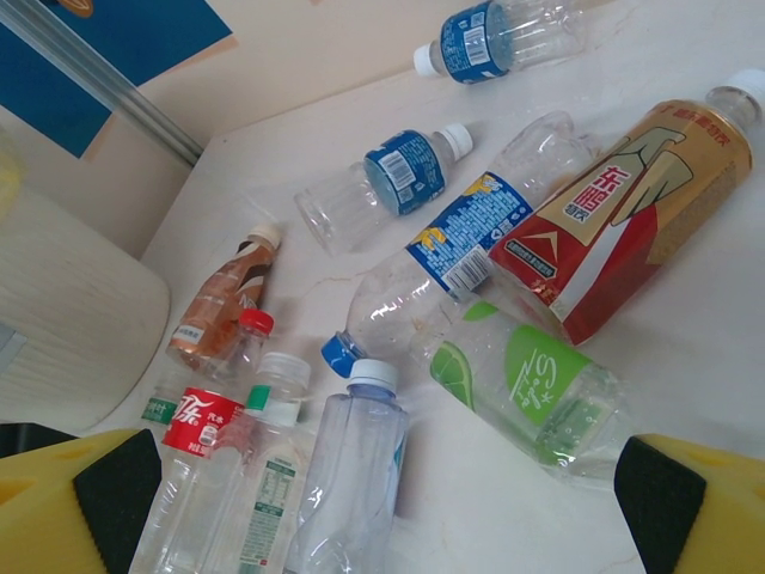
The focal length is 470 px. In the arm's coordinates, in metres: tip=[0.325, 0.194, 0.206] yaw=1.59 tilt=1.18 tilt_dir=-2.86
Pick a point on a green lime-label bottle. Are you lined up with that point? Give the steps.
Green lime-label bottle: pixel (526, 383)
Spot straight below the gripper: (593, 561)
Error right in the image ≈ -0.003 m
Error up in the image ≈ 0.071 m
Image right, in the arm's axes = (cos(yaw), sin(yaw)) = (cos(1.59), sin(1.59)) = (-0.019, 1.000)
Image up, in the arm's axes = (-sin(yaw), cos(yaw)) = (-1.000, -0.019)
Move = error right × image right + error up × image up = -0.003 × (-0.019, 1.000) + 0.071 × (-1.000, -0.019) = (-0.071, -0.004) m
New position = tip + move = (0.325, 0.194) + (-0.071, -0.004) = (0.254, 0.190) m
Length of the move = √((-0.071)² + (-0.004)²) = 0.071 m
Lined up (within 0.02 m)? 0.071 ≥ 0.02, so no
